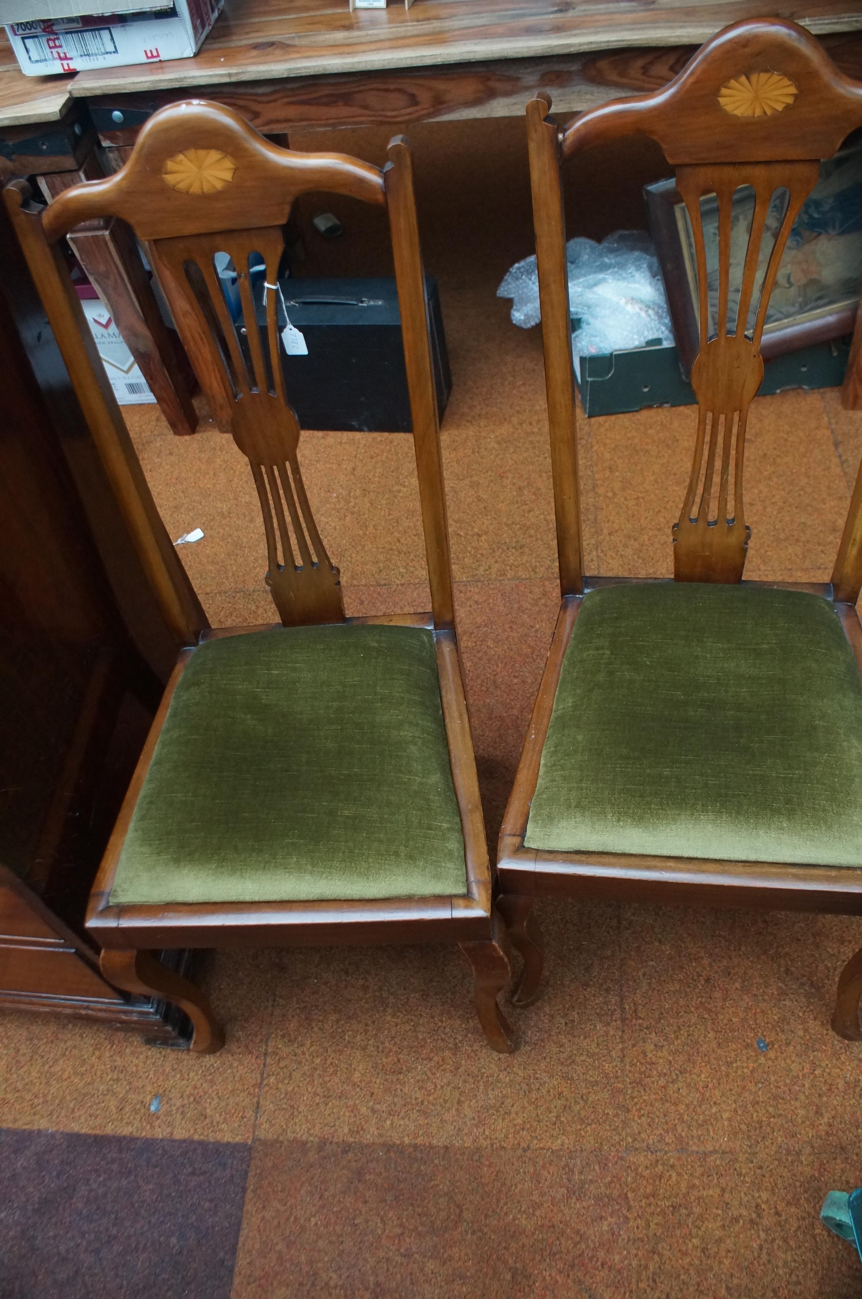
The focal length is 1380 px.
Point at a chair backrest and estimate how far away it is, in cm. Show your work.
Position in the image: (240, 361)
Opposite edges: (178, 104), (439, 626)
Apparent span = √((439 - 178)² + (626 - 104)²) = 584 px
Real span ≈ 71.6 cm
Depth = focal length · real span / apparent span = 1380 · 71.6 / 584 = 169.2 cm
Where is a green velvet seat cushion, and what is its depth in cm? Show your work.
Position in the image: (300, 773)
Opposite edges: (123, 846), (443, 721)
Apparent span = √((443 - 123)² + (846 - 721)²) = 344 px
Real span ≈ 42.7 cm
Depth = focal length · real span / apparent span = 1380 · 42.7 / 344 = 171.3 cm
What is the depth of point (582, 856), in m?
1.655
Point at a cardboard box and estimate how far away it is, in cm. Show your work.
Position in the image: (675, 390)
Opposite edges: (579, 385), (846, 361)
Apparent span = √((846 - 579)² + (385 - 361)²) = 268 px
Real span ≈ 52.1 cm
Depth = focal length · real span / apparent span = 1380 · 52.1 / 268 = 268.3 cm
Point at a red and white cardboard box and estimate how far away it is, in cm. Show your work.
Position in the image: (113, 351)
Opposite edges: (82, 285), (139, 404)
Apparent span = √((139 - 82)² + (404 - 285)²) = 132 px
Real span ≈ 27.1 cm
Depth = focal length · real span / apparent span = 1380 · 27.1 / 132 = 283.3 cm
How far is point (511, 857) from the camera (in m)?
1.662
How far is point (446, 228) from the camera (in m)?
3.267
